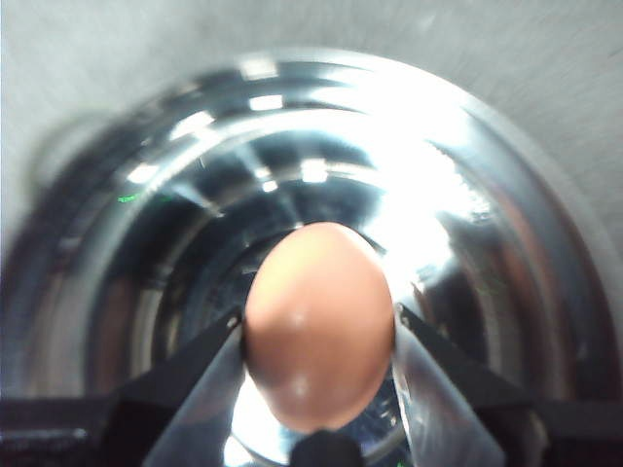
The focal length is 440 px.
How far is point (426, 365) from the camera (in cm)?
9.9
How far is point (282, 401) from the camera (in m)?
0.108
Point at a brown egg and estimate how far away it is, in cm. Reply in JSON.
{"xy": [318, 318], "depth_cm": 10.7}
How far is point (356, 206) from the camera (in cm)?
24.6
